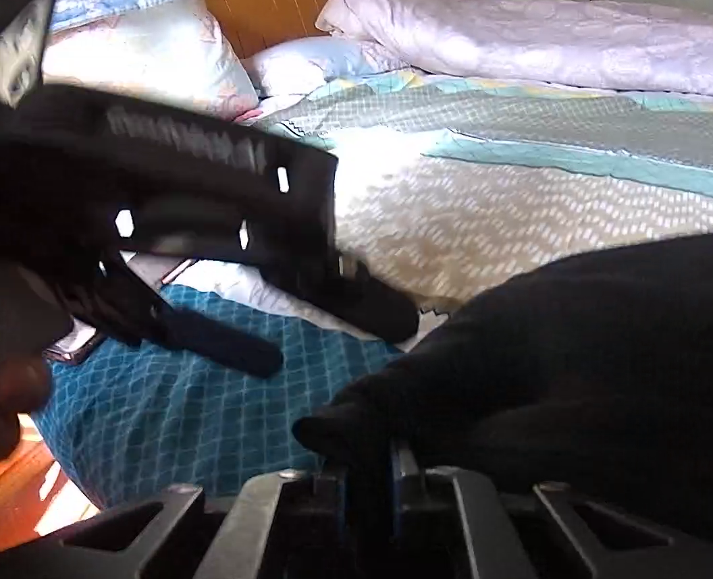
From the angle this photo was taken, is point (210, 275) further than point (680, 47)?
No

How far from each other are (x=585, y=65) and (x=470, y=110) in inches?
15.23

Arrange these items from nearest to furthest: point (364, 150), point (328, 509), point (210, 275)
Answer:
point (328, 509) < point (210, 275) < point (364, 150)

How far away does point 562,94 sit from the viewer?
2.423 feet

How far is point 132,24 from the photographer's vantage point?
782 millimetres

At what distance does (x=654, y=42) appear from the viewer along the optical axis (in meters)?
0.822

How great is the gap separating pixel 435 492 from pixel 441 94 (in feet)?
2.712

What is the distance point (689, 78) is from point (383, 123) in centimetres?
62.8

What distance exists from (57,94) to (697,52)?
3.563 feet

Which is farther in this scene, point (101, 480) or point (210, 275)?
point (210, 275)

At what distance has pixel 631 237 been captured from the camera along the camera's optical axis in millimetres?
354

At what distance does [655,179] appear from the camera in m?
0.438

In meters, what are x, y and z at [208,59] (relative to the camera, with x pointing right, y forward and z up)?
(-0.292, 0.906, 0.461)

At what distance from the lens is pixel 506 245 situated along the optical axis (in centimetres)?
37.3

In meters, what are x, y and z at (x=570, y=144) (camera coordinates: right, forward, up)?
(0.253, 0.552, 0.178)

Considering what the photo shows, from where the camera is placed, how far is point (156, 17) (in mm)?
818

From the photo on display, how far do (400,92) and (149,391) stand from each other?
2.422 ft

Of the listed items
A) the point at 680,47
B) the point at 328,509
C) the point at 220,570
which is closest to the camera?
the point at 220,570

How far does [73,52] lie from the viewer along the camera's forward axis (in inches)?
28.07

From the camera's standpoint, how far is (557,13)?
1.180 meters

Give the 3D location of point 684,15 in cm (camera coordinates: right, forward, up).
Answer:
(86.9, 100.2, 76.7)

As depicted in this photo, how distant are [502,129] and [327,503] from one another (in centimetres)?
62.1

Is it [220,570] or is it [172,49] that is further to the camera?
[172,49]
